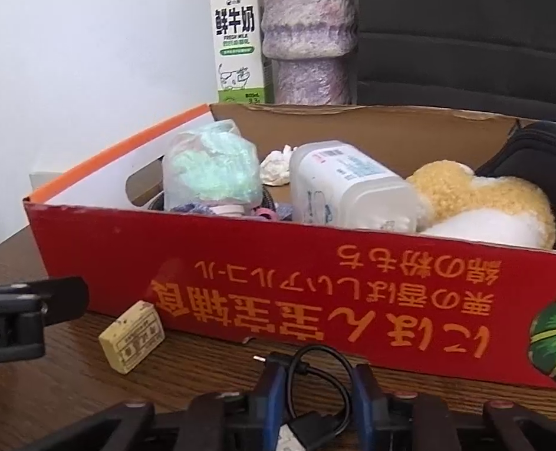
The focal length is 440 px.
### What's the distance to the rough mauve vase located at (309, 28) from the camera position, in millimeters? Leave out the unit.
524

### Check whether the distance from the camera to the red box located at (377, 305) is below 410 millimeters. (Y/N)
Y

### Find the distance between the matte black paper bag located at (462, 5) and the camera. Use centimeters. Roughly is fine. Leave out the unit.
44

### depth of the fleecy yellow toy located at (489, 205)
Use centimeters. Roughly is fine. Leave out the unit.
21

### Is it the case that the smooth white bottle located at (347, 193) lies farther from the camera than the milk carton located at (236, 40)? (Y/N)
N

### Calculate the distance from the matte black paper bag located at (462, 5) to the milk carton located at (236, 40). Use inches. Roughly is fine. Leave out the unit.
13

